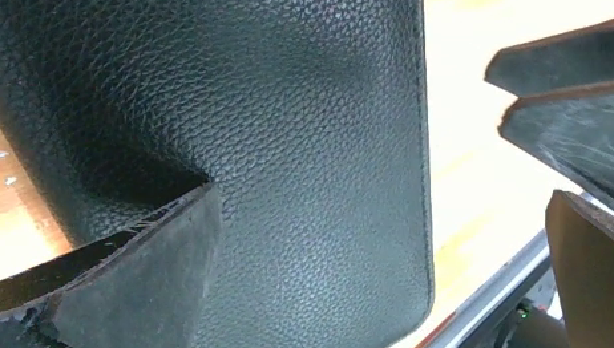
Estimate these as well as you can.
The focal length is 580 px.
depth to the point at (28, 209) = 16 centimeters.
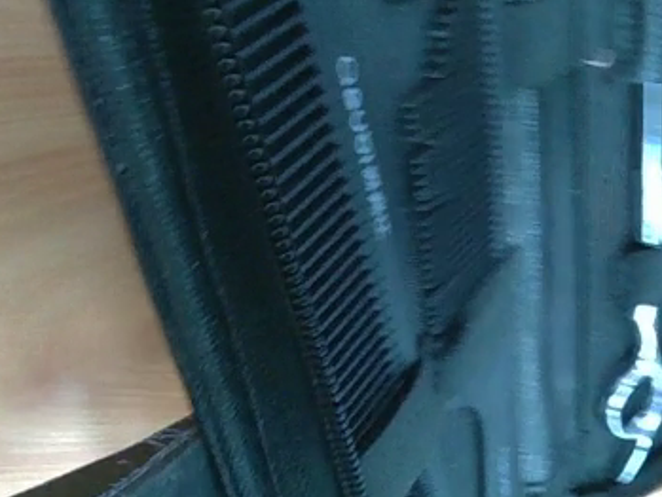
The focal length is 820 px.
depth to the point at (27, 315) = 15 centimeters.
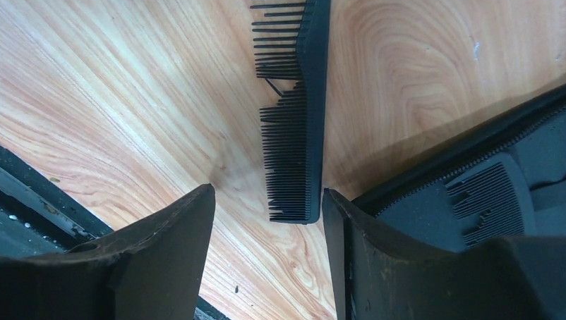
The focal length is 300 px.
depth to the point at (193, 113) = 13 centimeters.
